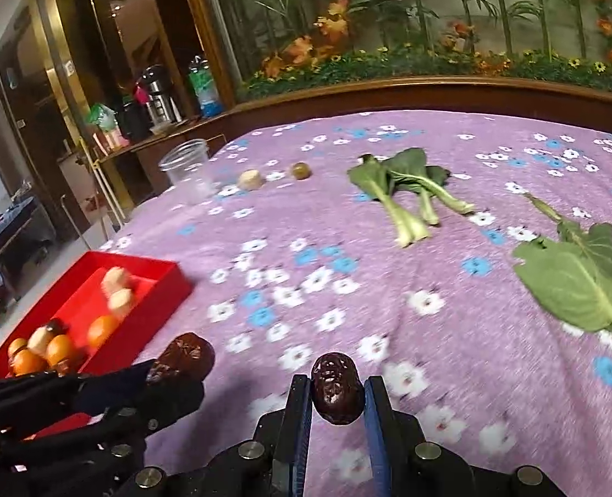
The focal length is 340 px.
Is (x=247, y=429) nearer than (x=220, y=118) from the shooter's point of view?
Yes

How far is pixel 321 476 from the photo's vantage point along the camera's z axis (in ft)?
0.475

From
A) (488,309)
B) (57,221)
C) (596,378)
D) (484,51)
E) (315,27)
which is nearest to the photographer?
(596,378)

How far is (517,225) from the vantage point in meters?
0.271

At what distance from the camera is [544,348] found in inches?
6.43

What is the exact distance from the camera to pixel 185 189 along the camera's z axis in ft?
1.604

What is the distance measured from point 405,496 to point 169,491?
2.19 inches

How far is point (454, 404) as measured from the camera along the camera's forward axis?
0.520 ft

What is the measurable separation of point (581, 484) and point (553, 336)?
0.099m

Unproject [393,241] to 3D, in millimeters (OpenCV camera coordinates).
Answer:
(78, -7, 293)

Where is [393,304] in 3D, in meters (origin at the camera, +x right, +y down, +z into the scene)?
(0.062, 0.039, 0.230)

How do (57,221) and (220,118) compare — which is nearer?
(220,118)

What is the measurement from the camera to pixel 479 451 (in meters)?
0.131

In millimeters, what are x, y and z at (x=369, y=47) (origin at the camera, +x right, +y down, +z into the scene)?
(231, -822, 1169)

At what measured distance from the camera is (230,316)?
10.62 inches

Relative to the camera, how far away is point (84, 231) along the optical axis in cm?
323.3

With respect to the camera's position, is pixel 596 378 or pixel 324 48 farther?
pixel 324 48

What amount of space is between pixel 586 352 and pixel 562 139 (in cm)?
42.0

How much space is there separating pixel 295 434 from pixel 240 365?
0.152 m

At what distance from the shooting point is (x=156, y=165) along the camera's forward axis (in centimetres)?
166.6

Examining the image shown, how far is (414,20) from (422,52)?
0.141 metres

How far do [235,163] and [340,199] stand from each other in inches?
11.94

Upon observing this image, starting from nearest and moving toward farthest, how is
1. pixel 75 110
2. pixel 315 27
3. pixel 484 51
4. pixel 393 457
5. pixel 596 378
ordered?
pixel 393 457 → pixel 596 378 → pixel 484 51 → pixel 315 27 → pixel 75 110
